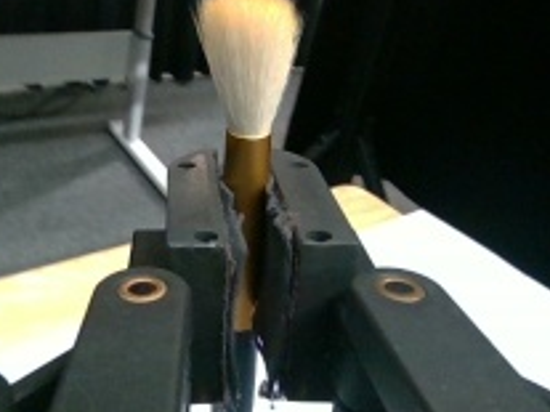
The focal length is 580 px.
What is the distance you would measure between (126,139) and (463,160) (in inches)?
41.04

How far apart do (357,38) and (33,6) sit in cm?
105.0

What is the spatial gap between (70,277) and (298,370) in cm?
45.0

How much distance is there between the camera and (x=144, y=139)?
1995 mm

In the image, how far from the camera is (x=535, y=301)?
1.960 ft

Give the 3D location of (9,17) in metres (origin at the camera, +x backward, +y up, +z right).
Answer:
(-1.733, 0.611, -0.857)

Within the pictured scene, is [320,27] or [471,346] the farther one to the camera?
[320,27]

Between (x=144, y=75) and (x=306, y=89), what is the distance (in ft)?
1.734

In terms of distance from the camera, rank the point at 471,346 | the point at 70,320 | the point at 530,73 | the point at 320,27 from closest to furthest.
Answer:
the point at 471,346 → the point at 70,320 → the point at 530,73 → the point at 320,27

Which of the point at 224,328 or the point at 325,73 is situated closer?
the point at 224,328

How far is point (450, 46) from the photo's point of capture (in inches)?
56.09

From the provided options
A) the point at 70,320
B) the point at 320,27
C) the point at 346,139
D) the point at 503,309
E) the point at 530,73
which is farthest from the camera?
the point at 346,139

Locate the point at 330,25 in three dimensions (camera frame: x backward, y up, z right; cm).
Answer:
(-150.1, 46.4, 13.8)

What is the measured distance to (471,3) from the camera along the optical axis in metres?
1.362

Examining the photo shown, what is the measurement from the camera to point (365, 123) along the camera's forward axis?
163.8 cm

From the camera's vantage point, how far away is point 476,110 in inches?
55.17

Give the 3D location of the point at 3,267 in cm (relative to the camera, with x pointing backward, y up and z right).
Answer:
(-130.8, -14.9, -64.9)

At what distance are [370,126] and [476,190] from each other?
0.348 metres

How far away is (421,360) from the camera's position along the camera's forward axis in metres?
0.064

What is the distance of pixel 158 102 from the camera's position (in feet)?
7.506

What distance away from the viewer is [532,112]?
129.8 centimetres

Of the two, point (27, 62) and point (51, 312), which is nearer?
point (51, 312)

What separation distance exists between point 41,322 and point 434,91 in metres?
1.244
